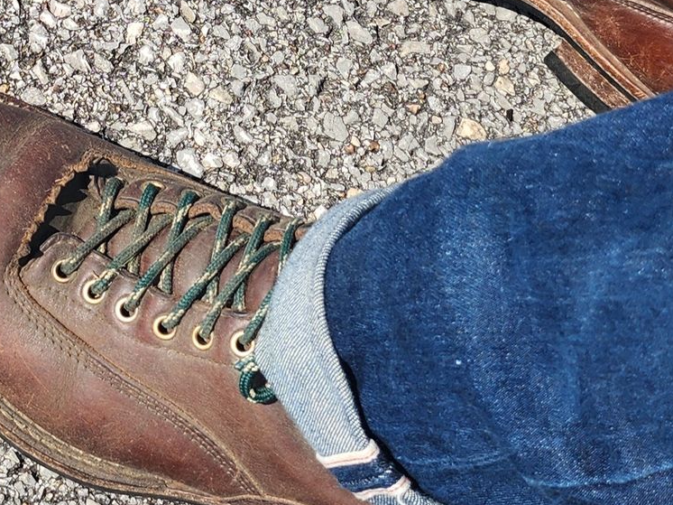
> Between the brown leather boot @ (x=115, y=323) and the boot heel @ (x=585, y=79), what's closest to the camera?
brown leather boot
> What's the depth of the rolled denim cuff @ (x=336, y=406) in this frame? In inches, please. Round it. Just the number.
22
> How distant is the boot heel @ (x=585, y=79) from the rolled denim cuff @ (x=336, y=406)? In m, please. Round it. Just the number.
0.26
